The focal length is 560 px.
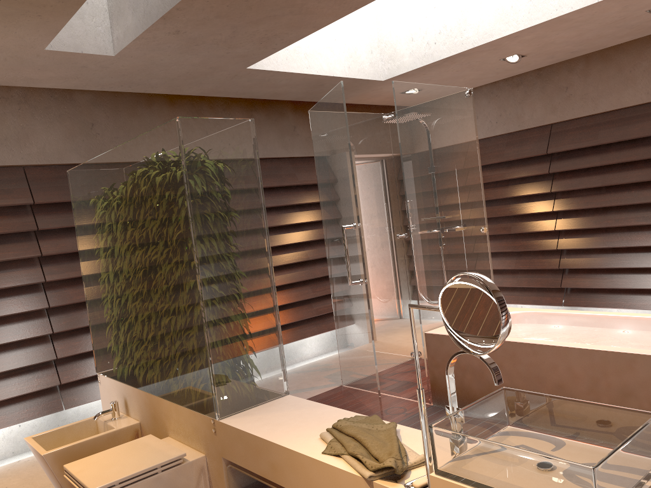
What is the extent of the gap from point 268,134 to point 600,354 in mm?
3625

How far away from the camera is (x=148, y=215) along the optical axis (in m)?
2.49

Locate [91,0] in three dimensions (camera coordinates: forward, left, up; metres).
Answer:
(3.40, 1.41, 1.47)

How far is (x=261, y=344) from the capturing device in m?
2.37

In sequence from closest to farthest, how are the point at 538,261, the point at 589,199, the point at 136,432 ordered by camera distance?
the point at 136,432 < the point at 589,199 < the point at 538,261

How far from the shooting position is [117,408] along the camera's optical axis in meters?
2.97

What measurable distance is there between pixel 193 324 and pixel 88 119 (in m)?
2.79

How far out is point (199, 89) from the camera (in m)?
4.54

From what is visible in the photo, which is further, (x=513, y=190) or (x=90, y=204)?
(x=513, y=190)

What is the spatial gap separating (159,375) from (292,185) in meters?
3.31

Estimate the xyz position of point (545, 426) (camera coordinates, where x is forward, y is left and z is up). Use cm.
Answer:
(152, -59, -49)

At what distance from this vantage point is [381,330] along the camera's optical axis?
4818 millimetres

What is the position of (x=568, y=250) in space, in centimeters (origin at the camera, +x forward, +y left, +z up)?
(556, -240, -6)

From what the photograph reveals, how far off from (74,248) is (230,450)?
2637mm

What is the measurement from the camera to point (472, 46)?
4.30 meters

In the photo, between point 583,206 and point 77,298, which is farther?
point 583,206

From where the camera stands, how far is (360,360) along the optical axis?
396 centimetres

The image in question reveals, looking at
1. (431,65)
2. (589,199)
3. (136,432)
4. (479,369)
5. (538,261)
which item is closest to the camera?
(136,432)

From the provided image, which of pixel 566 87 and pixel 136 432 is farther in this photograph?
pixel 566 87

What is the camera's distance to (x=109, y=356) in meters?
3.12

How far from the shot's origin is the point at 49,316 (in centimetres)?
413

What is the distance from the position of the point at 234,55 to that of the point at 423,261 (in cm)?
188

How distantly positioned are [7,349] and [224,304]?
100.0 inches
